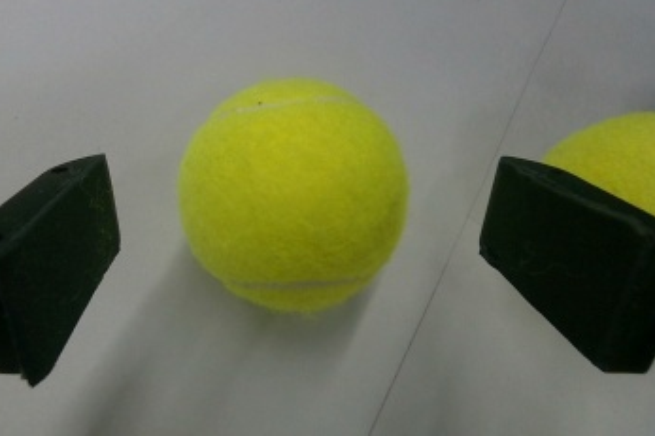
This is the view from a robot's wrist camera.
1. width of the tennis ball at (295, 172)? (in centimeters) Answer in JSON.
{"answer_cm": 5.9}
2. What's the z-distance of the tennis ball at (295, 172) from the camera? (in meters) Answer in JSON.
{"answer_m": 0.091}
